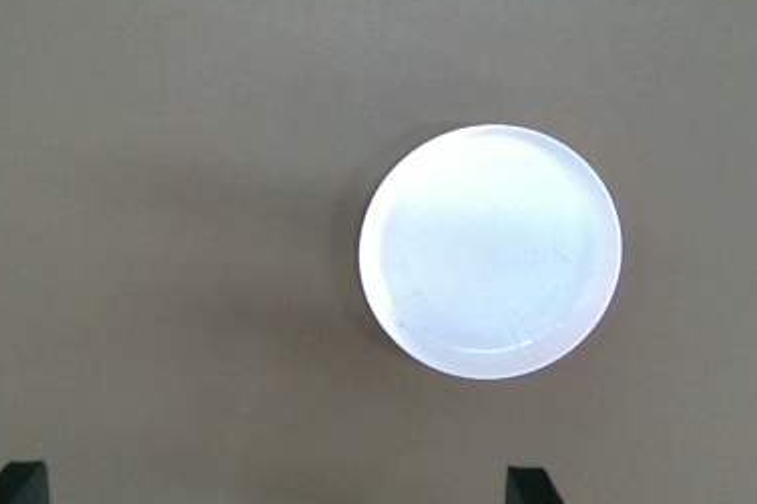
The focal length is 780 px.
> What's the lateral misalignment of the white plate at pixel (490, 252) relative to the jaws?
12.7 cm to the right
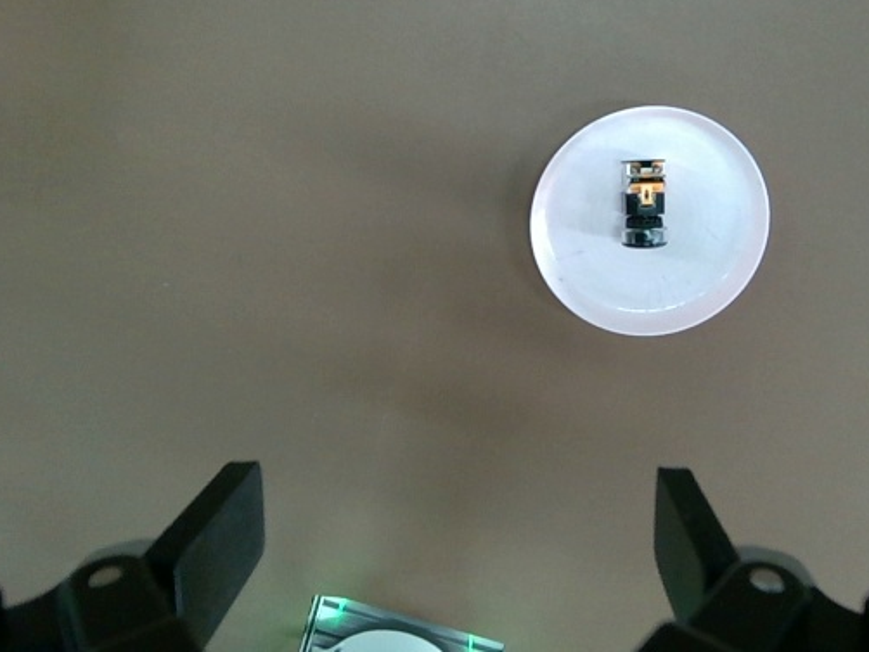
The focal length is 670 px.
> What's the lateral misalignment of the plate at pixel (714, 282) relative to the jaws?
18.1 cm to the right
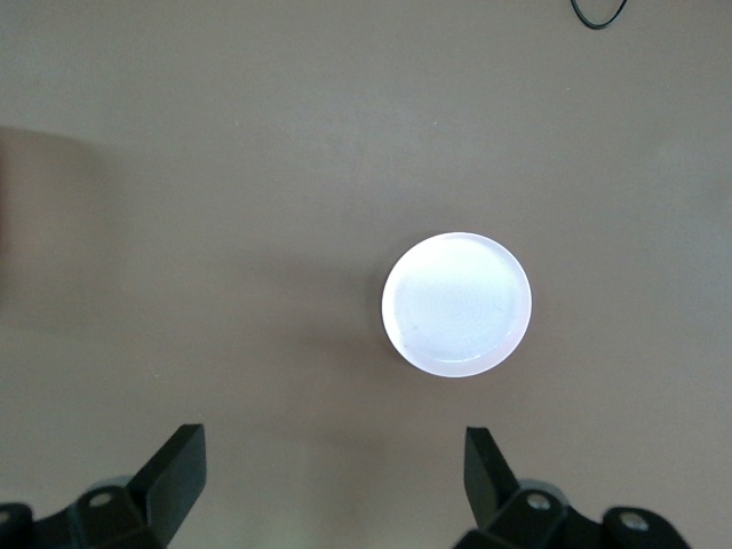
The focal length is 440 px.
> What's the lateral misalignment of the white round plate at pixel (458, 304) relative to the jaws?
12.8 cm to the right
